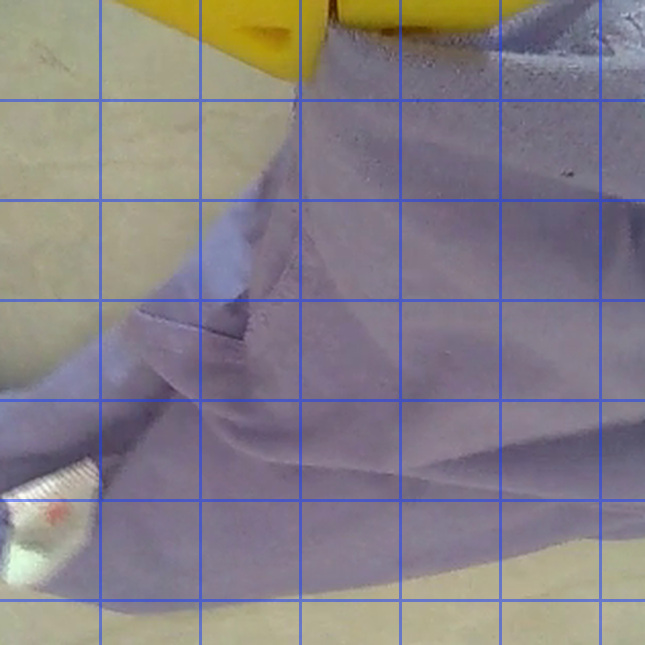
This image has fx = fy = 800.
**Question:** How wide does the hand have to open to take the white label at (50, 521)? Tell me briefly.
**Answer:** roughly 1.0 in

